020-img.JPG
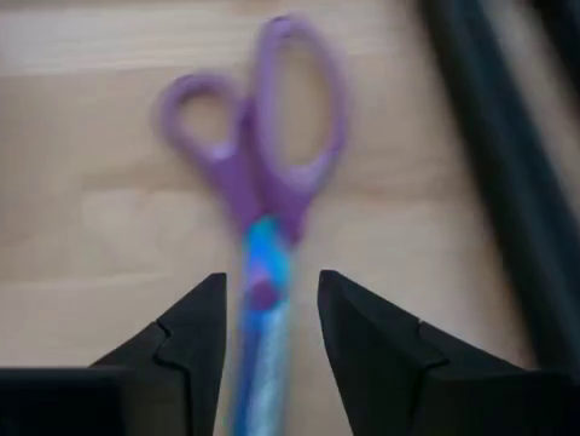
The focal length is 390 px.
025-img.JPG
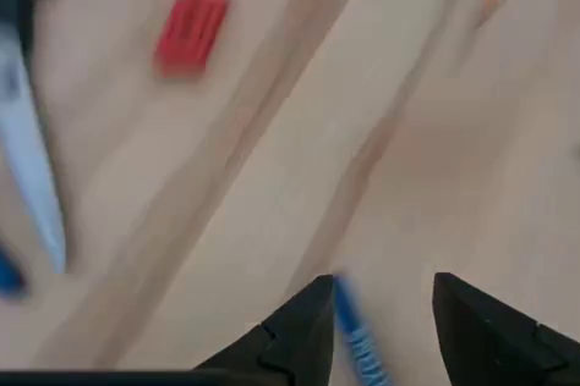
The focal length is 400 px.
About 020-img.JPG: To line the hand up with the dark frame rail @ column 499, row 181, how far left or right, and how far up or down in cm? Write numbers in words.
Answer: Right nine centimetres; up two centimetres
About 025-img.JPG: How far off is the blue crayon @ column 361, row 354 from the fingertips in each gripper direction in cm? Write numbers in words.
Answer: Left zero centimetres; down three centimetres; forward two centimetres
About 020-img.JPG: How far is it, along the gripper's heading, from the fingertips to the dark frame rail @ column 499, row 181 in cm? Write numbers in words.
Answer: Five centimetres
